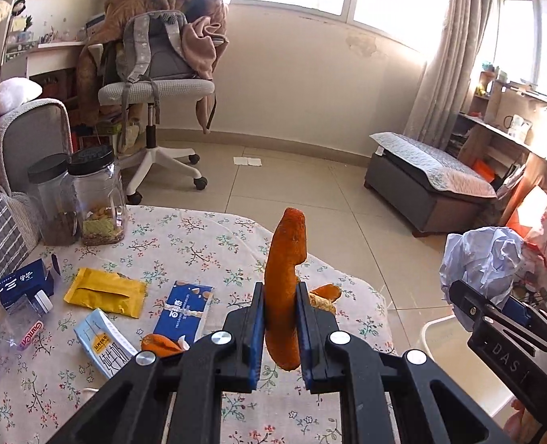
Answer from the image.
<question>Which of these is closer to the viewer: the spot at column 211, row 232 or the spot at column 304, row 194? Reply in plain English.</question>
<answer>Comparing how far the spot at column 211, row 232 and the spot at column 304, row 194 are from the camera, the nearer is the spot at column 211, row 232.</answer>
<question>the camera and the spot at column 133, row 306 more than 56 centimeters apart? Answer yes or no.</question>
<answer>No</answer>
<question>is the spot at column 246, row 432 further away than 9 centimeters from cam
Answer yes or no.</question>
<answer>Yes</answer>
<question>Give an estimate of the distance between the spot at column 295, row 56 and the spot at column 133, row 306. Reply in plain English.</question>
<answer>The spot at column 295, row 56 and the spot at column 133, row 306 sit about 170.1 centimeters from each other.</answer>
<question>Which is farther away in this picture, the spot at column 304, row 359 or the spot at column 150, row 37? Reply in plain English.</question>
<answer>Of the two, the spot at column 304, row 359 and the spot at column 150, row 37, the farther is the spot at column 150, row 37.</answer>
